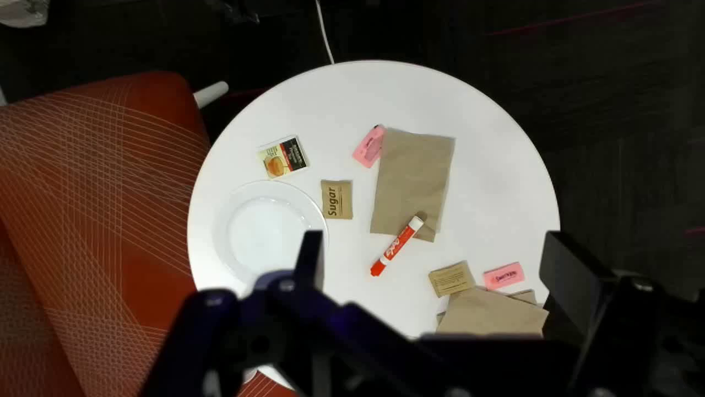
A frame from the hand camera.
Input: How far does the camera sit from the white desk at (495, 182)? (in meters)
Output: 0.624 meters
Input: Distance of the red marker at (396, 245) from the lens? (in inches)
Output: 25.1 inches
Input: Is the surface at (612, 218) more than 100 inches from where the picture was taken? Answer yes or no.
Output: no
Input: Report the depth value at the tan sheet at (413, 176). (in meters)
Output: 0.621 meters
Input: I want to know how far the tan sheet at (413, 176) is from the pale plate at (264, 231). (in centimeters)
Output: 25.1 centimeters
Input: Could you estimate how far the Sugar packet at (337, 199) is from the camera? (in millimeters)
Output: 633 millimeters
